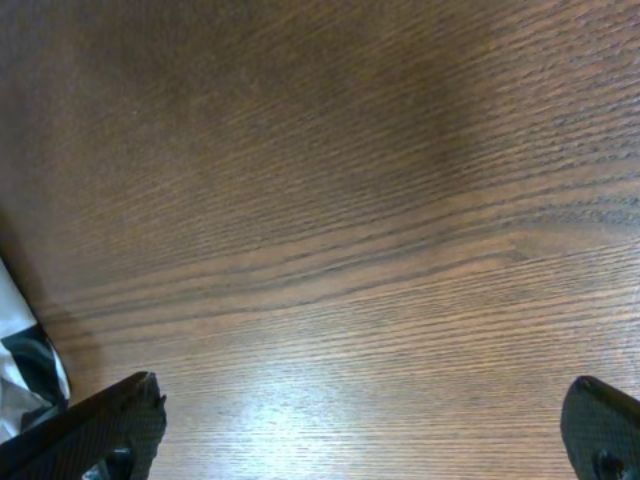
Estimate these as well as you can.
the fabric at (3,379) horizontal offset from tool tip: left: 8.6 in
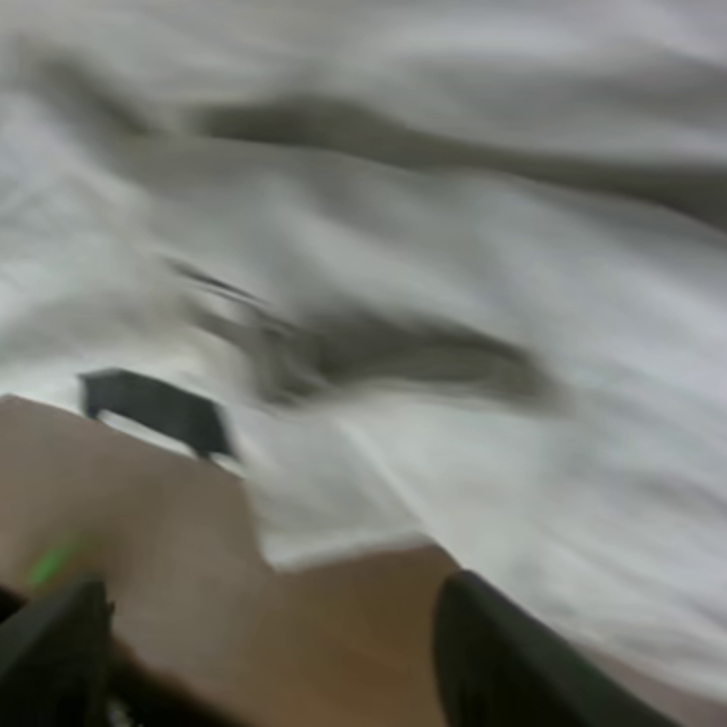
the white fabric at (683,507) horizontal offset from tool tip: right: 3.8 in
